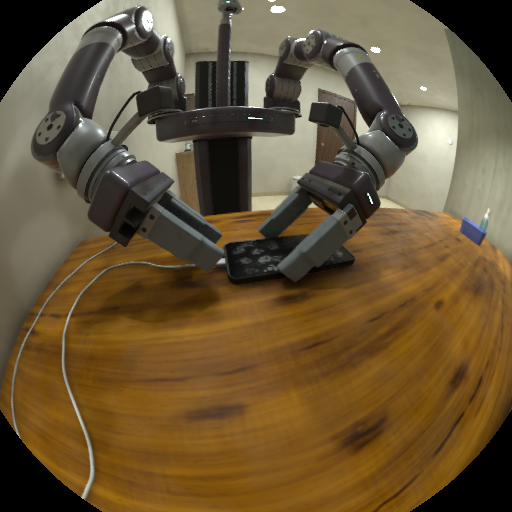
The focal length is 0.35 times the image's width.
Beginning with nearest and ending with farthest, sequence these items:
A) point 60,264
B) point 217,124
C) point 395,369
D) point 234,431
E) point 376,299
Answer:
point 234,431, point 395,369, point 376,299, point 60,264, point 217,124

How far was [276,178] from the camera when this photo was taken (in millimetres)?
2869

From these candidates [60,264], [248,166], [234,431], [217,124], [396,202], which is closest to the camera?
[234,431]

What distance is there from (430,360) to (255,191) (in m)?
3.073

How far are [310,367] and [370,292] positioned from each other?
11.6 cm

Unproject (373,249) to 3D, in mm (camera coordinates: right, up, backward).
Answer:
(191, 11, -249)

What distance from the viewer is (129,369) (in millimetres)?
100

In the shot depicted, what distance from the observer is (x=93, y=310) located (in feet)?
0.463

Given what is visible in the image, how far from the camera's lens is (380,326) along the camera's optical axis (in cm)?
13.5

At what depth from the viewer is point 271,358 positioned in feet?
0.397

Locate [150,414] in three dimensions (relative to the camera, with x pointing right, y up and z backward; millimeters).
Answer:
(-73, -110, -74)

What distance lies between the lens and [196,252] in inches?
6.55

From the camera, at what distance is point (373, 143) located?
5.64 inches

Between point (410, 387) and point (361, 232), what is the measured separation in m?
0.277

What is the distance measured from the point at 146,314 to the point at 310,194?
24.2 cm

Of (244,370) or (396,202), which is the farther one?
(396,202)

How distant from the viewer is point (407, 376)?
3.45 inches

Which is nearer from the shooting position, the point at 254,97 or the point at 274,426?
the point at 274,426

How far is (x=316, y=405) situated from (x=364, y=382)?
0.042 metres

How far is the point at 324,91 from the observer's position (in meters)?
2.035

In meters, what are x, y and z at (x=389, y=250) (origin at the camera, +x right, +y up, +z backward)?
(0.227, 0.009, -0.248)

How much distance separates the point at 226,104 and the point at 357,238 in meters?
0.624

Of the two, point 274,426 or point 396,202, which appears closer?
point 274,426
